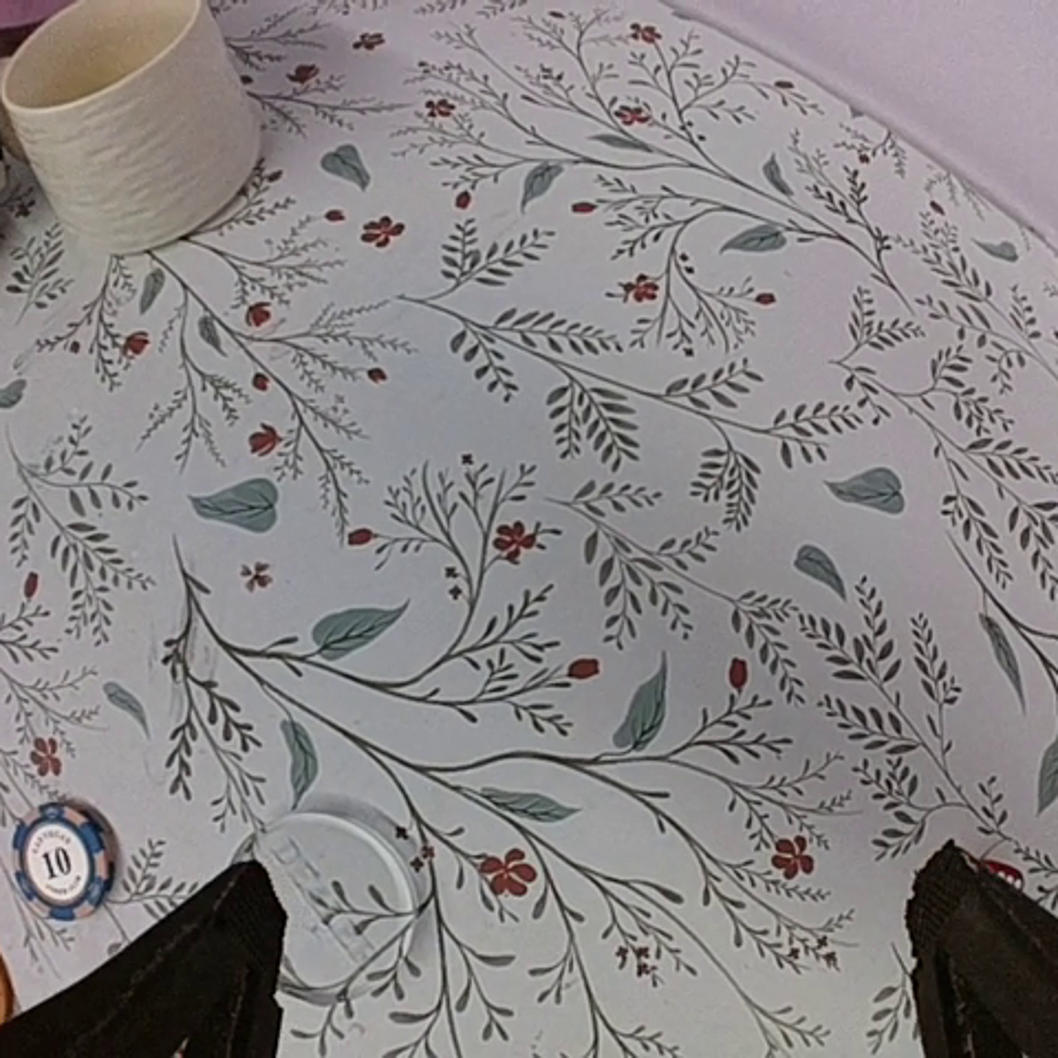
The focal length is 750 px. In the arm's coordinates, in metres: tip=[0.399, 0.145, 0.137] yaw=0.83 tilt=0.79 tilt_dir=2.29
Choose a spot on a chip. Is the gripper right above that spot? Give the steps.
Chip: pixel (62, 849)
Spot straight below the gripper: (547, 840)
Error right in the image ≈ -0.161 m
Error up in the image ≈ -0.016 m
Image right, in the arm's axes = (cos(yaw), sin(yaw)) = (cos(0.83), sin(0.83)) = (0.675, 0.738)
Image up, in the arm's axes = (-sin(yaw), cos(yaw)) = (-0.738, 0.675)
Move = error right · image right + error up · image up = -0.161 · (0.675, 0.738) + (-0.016) · (-0.738, 0.675) = (-0.097, -0.130) m
New position = tip + move = (0.399, 0.145) + (-0.097, -0.130) = (0.302, 0.015) m
Length of the move = √((-0.097)² + (-0.130)²) = 0.162 m
Lined up (within 0.02 m)? 0.162 ≥ 0.02, so no
